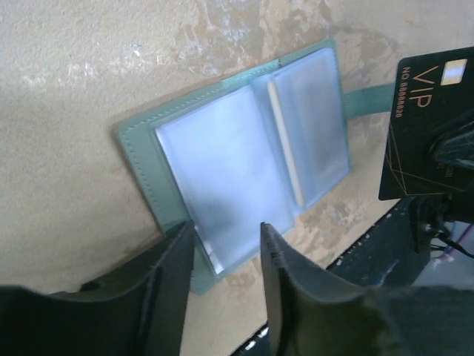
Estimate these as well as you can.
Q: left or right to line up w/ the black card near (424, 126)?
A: Going by the photo, right.
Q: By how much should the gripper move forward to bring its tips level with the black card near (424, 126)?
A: Roughly 0.037 m ahead of the tips.
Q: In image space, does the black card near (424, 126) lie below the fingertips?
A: No.
